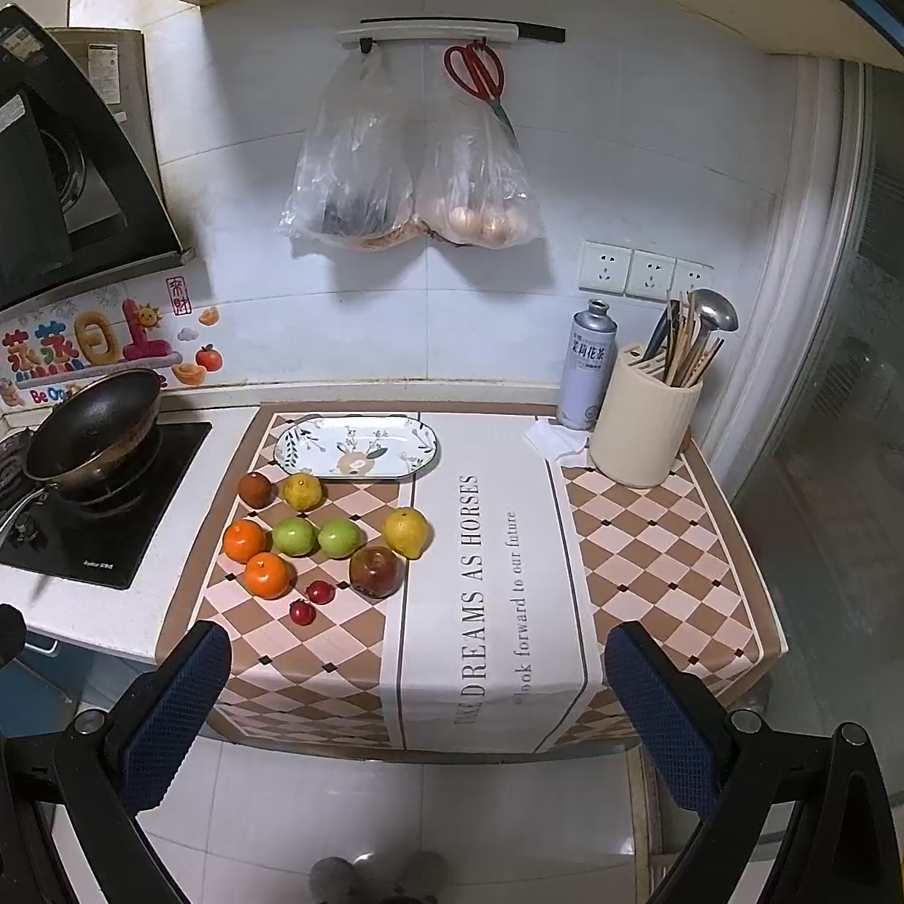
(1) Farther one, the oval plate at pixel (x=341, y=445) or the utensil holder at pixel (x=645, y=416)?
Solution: the oval plate
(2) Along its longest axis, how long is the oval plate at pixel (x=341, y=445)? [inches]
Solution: about 11.1 in
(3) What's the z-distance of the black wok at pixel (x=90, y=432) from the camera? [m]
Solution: about 0.730 m
